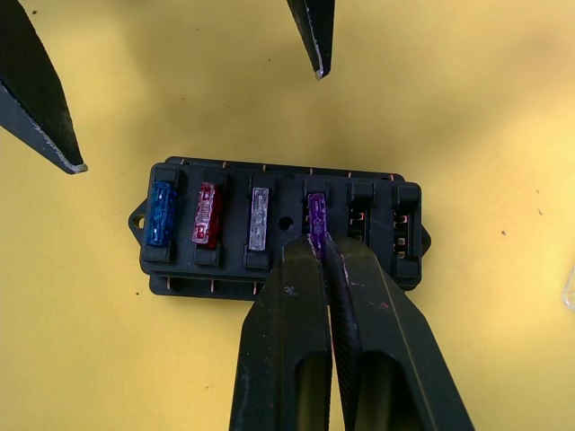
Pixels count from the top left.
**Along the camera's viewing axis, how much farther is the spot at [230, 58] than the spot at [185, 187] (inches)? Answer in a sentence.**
The range offset of the spot at [230, 58] beyond the spot at [185, 187] is 1.4 inches.

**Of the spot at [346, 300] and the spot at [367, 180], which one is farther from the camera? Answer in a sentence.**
Depth comparison of the spot at [367, 180] and the spot at [346, 300]: the farther is the spot at [367, 180].

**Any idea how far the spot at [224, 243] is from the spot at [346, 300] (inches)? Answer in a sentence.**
The real-world distance between the spot at [224, 243] and the spot at [346, 300] is approximately 2.3 inches.

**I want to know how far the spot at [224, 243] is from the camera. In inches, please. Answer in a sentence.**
From where the picture was taken, the spot at [224, 243] is about 4.6 inches away.

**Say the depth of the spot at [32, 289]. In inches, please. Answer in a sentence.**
The estimated depth of the spot at [32, 289] from the camera is 5.1 inches.

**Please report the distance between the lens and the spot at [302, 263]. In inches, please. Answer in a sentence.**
The photo places the spot at [302, 263] at a depth of 3.0 inches.

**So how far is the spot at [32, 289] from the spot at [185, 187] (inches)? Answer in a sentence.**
The spot at [32, 289] and the spot at [185, 187] are 2.8 inches apart.

